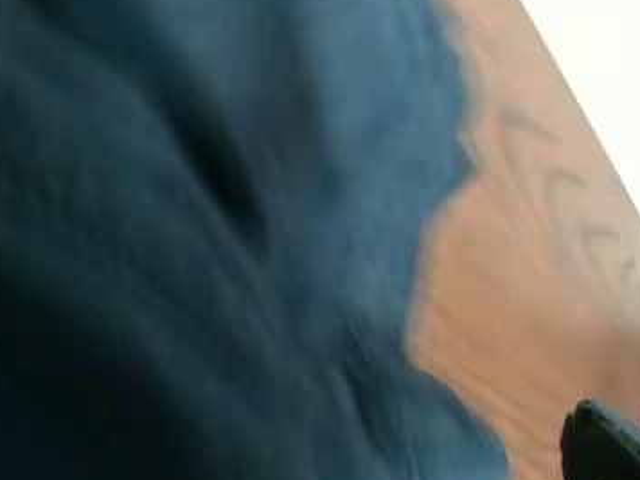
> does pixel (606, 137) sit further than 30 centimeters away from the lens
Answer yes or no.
yes
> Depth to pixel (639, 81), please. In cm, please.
approx. 46.6 centimeters
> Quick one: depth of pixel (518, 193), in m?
approx. 0.446 meters
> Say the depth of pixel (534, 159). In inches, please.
approx. 18.4 inches
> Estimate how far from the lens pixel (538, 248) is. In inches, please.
approx. 18.7 inches
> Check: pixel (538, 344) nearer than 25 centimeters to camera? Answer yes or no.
no
